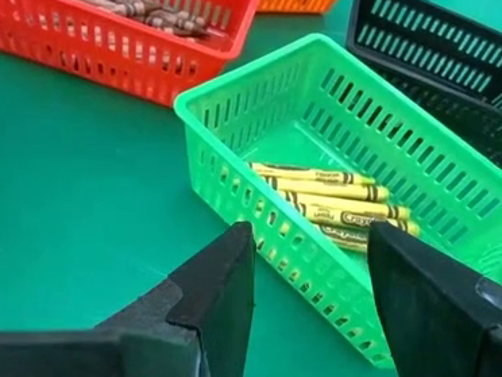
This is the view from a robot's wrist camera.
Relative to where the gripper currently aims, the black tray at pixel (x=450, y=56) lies 138 mm right and 18 mm up.
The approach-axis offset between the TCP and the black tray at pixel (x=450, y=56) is 275 mm.
